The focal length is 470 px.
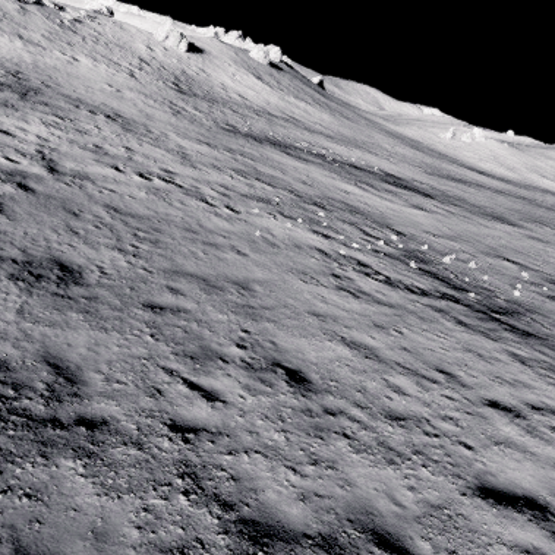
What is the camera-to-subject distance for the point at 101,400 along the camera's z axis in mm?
7506

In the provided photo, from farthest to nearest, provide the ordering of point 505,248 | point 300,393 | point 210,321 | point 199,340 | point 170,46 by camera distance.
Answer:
point 170,46 > point 505,248 > point 210,321 > point 199,340 > point 300,393

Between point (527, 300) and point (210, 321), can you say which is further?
point (527, 300)

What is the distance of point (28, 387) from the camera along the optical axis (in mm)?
7430

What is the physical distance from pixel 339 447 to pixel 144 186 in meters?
14.5

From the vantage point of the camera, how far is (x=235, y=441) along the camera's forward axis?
727cm

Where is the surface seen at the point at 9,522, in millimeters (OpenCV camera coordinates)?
(-2964, 2733, 5216)

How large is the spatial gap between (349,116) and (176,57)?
2854cm

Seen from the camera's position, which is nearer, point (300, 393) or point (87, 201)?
point (300, 393)

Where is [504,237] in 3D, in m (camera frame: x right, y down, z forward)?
(14.63, -2.49, 29.39)

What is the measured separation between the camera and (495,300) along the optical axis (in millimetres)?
17168

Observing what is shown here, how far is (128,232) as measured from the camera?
47.9 feet

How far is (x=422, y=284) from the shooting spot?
55.0 feet

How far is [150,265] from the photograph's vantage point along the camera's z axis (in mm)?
12798

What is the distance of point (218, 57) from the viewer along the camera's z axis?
6838 cm

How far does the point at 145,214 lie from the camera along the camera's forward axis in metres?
16.4

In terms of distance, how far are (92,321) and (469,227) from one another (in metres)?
25.7

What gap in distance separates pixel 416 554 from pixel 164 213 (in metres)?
13.8

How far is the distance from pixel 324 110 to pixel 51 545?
71.9 metres

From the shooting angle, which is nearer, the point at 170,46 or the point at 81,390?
the point at 81,390

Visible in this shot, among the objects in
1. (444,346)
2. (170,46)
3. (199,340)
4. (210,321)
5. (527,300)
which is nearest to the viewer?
(199,340)

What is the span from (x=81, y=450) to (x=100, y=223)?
9465 millimetres

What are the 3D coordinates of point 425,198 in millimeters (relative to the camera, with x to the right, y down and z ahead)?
(11210, -5837, 35263)
